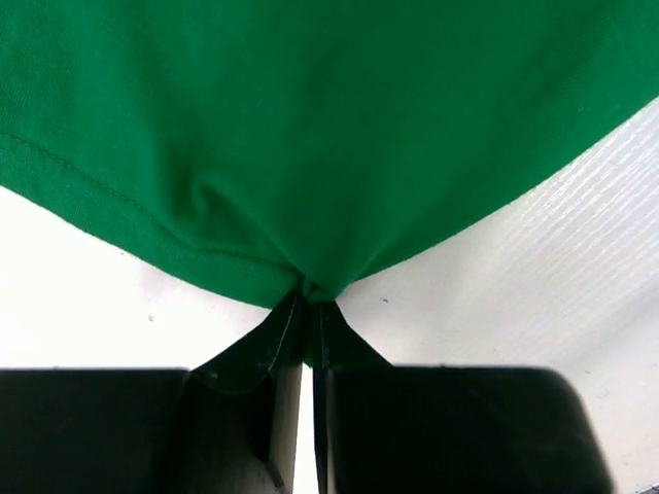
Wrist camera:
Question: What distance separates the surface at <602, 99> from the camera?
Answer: around 103 mm

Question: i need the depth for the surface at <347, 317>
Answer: around 156 mm

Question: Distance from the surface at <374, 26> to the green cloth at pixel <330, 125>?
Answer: around 27 mm

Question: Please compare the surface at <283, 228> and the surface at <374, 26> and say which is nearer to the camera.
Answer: the surface at <374, 26>

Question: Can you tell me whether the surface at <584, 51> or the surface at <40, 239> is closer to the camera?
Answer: the surface at <584, 51>

